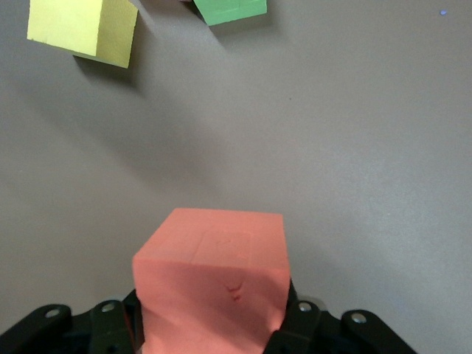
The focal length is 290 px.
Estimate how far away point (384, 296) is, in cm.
33.4
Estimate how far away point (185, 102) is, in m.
0.31
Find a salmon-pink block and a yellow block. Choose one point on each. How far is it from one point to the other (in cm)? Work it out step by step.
Salmon-pink block: pixel (212, 271), depth ≈ 11.0 cm
Yellow block: pixel (92, 29), depth ≈ 23.9 cm
Gap in the image plane ≈ 19.8 cm
Depth gap = 23.9 − 11.0 = 12.9 cm
Total distance = √(gap in the image plane² + depth gap²) = √(19.8² + 12.9²) = 23.6 cm
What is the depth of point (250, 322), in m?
0.12
